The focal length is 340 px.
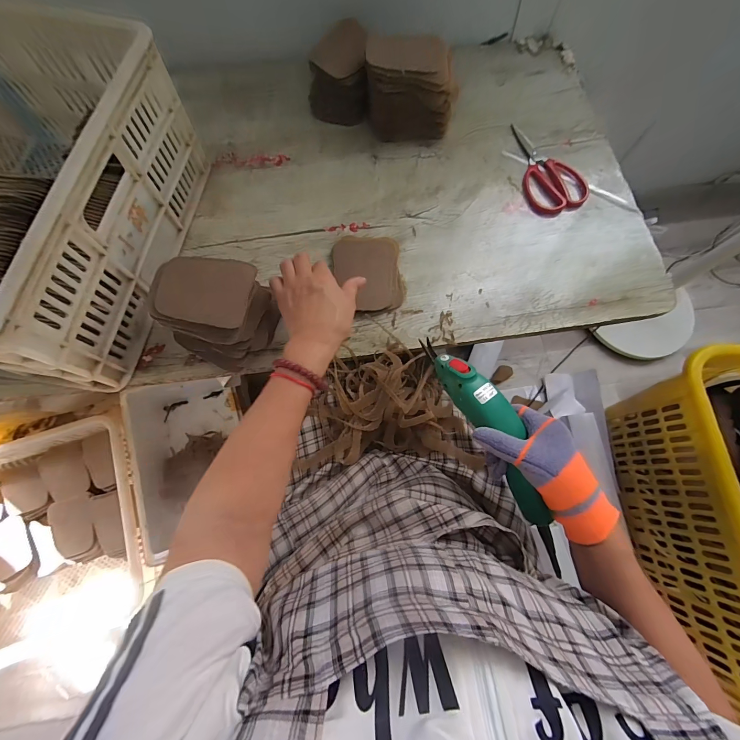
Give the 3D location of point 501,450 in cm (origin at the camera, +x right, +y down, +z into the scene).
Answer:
(13.3, 8.2, 34.4)

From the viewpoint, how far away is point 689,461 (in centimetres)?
68.8

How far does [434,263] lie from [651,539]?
833mm

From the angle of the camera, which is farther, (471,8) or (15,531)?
(15,531)

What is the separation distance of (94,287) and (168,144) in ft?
0.80

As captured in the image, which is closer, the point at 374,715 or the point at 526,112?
the point at 374,715

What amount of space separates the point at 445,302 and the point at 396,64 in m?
0.36

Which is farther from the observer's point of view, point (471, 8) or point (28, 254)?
point (471, 8)

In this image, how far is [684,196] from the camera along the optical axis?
1327mm

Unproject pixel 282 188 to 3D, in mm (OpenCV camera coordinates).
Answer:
(-147, -304, 571)

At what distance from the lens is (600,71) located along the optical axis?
1.35 metres

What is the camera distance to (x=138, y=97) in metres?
0.42

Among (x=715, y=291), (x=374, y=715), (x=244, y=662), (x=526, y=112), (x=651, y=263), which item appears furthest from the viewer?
(x=715, y=291)

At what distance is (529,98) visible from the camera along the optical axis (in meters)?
0.65

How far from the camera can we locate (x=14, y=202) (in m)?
0.43

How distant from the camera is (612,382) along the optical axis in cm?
109.7

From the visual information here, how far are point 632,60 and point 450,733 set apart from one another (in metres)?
1.93

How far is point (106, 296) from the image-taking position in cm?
41.3

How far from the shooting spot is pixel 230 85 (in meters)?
0.66

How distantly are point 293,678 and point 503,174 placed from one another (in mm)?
707

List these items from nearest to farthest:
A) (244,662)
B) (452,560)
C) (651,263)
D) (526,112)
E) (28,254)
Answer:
(244,662)
(452,560)
(28,254)
(651,263)
(526,112)

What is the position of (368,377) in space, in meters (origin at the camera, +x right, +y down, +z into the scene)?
(-0.003, 0.011, 0.475)

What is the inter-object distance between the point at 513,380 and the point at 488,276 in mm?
611
